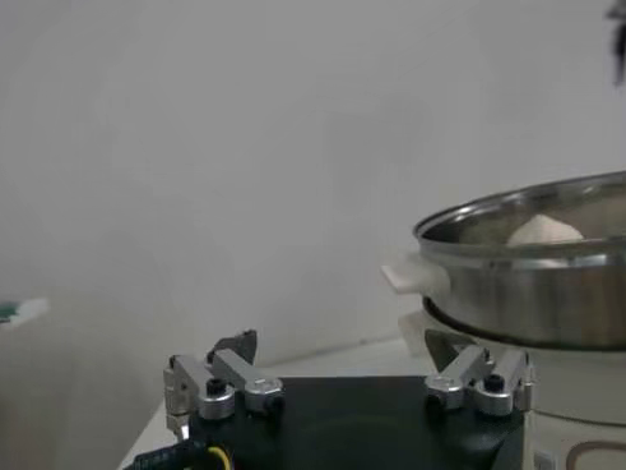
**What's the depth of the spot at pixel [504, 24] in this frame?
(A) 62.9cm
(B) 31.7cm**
A

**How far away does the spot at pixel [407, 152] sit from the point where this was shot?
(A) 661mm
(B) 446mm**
A

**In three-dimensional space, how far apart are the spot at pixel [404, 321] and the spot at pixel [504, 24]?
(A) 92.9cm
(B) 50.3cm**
B

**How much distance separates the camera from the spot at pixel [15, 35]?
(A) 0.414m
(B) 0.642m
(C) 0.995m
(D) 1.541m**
B

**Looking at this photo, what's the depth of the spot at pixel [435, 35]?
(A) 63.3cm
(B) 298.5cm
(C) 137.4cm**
A

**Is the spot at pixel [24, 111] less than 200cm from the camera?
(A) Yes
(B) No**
A

